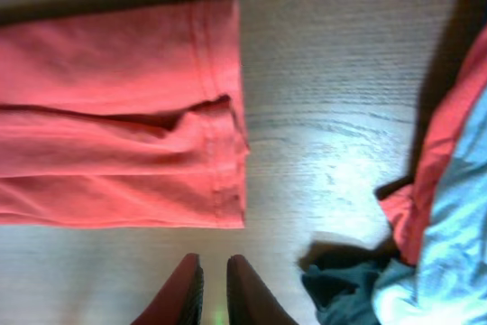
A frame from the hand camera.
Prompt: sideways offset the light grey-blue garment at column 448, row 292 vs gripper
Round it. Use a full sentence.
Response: To be in line with the light grey-blue garment at column 448, row 292, the fingertips should slide 0.17 m right.

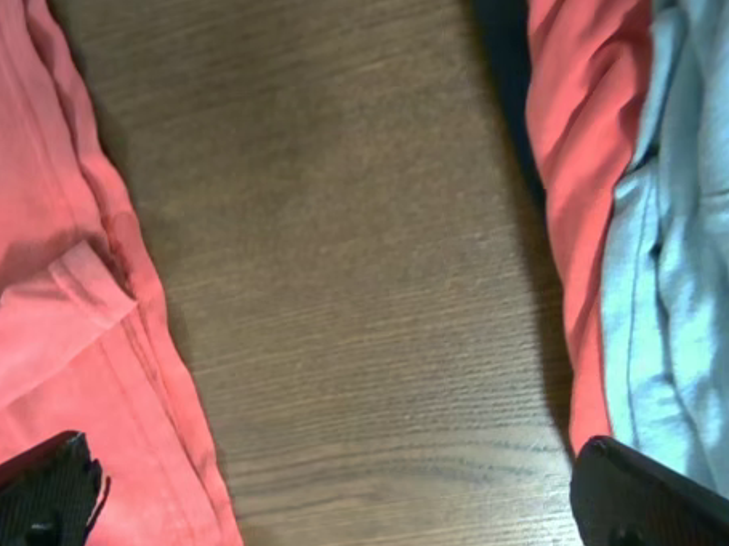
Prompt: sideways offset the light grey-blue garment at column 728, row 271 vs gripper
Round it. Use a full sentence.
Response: To be in line with the light grey-blue garment at column 728, row 271, the fingertips should slide 0.11 m right.

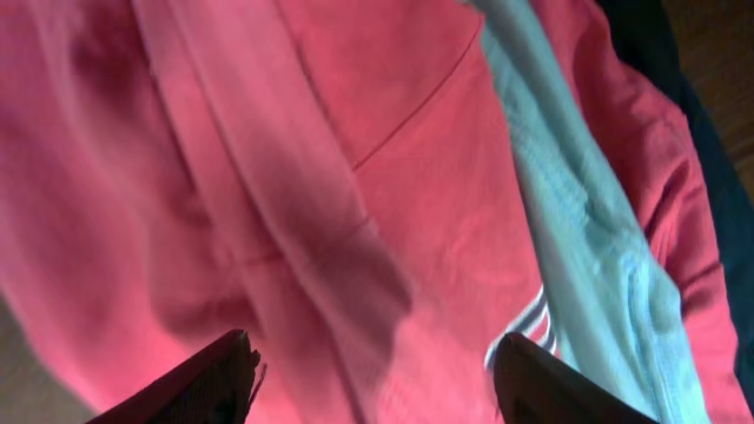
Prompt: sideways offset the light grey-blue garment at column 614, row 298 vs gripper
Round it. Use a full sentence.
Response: To be in line with the light grey-blue garment at column 614, row 298, the fingertips should slide 0.09 m right.

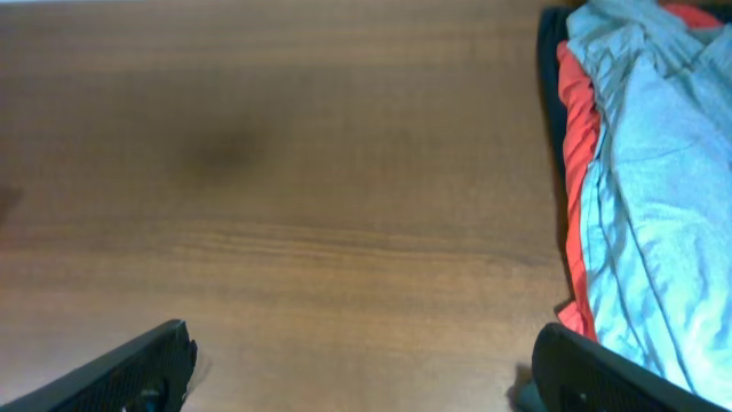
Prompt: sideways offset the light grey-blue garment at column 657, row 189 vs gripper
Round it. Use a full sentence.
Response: To be in line with the light grey-blue garment at column 657, row 189, the fingertips should slide 0.29 m right.

